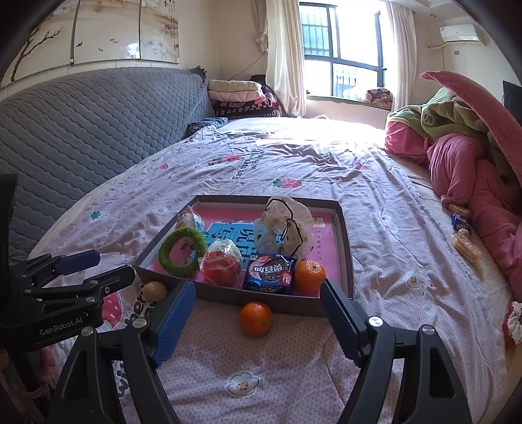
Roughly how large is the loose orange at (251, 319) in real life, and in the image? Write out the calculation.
Real span ≈ 3.7 cm
Opposite edges: (238, 319), (273, 319)
Span in pixels = 273 − 238 = 35 px
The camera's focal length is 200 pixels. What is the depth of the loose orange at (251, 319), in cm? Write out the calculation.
Depth = focal length × real span ÷ span in pixels = 200 × 3.7 ÷ 35 = 21.1 cm
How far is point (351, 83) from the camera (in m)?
2.499
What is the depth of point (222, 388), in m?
0.152
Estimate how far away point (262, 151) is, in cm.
69.6
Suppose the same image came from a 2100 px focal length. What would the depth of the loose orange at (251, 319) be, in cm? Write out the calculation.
Depth = focal length × real span ÷ span in pixels = 2100 × 3.7 ÷ 35 = 222.0 cm
